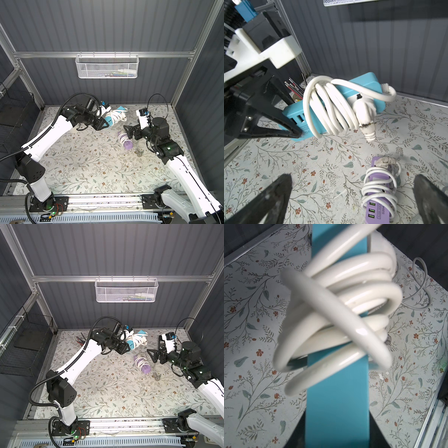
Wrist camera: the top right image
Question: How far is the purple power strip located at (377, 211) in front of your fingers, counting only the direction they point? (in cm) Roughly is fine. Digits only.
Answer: 9

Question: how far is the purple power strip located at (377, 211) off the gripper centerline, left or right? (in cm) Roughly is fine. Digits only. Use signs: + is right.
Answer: 5

